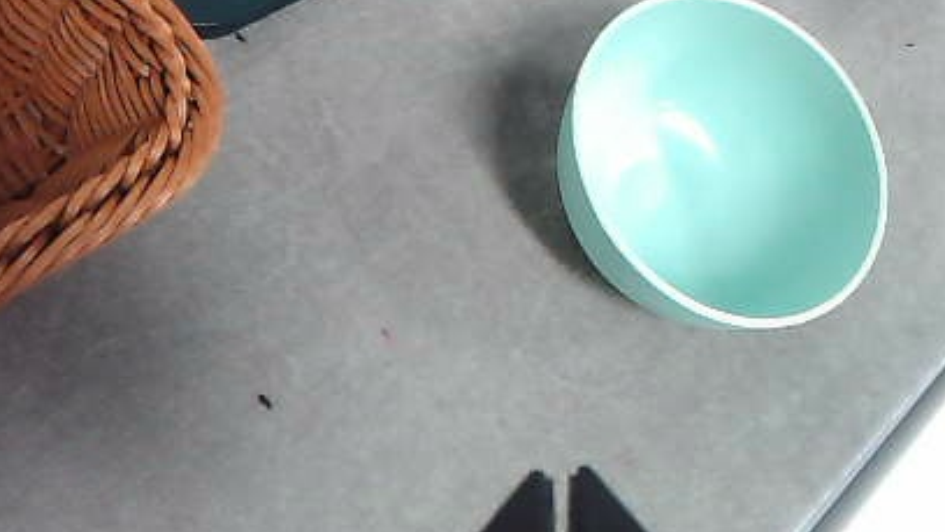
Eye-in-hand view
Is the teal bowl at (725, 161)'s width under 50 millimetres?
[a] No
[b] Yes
a
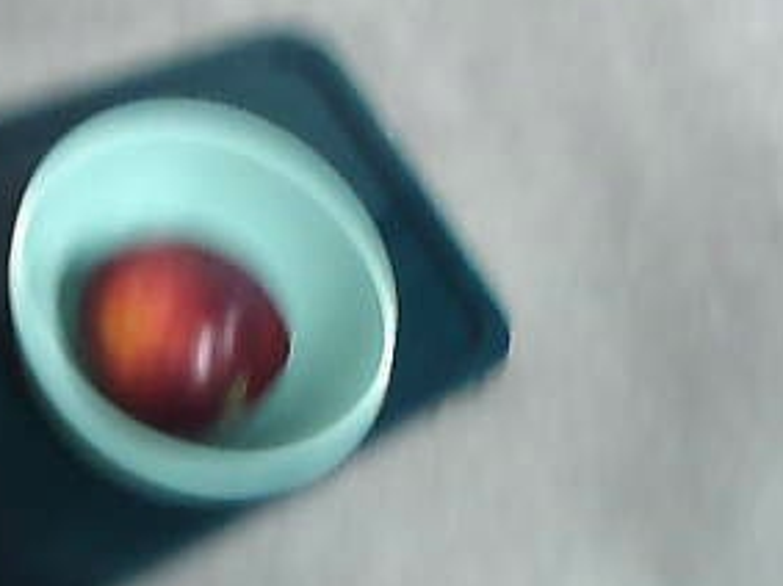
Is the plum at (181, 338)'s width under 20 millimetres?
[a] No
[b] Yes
a
